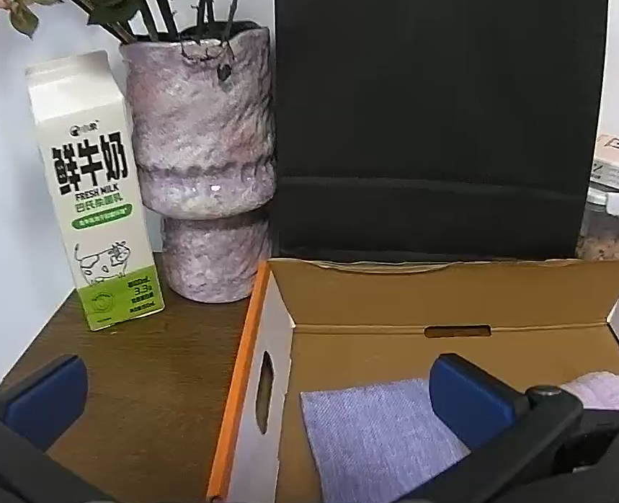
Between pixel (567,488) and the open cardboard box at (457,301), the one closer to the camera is pixel (567,488).
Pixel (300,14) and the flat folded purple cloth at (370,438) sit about 0.302 m from each other.
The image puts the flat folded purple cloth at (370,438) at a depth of 0.345 m.
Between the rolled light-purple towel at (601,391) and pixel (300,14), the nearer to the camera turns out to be the rolled light-purple towel at (601,391).
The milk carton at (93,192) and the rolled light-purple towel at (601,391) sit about 0.399 m from each other.
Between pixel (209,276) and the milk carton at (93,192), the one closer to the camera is the milk carton at (93,192).
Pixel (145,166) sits 0.424 m from the camera.
